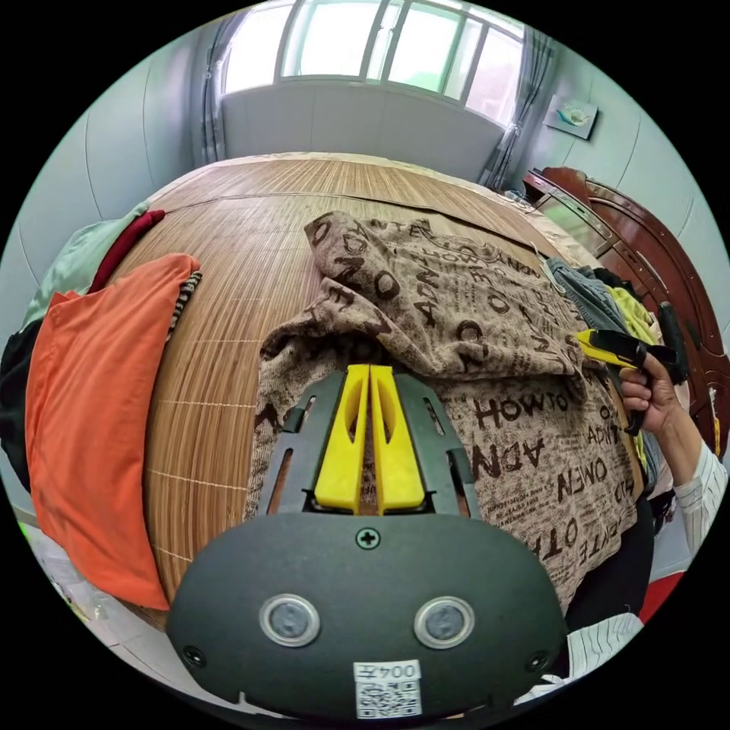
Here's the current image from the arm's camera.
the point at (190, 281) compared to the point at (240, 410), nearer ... point at (240, 410)
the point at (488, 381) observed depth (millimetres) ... 267
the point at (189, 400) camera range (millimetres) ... 193
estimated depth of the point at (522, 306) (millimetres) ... 343
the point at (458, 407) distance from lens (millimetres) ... 240
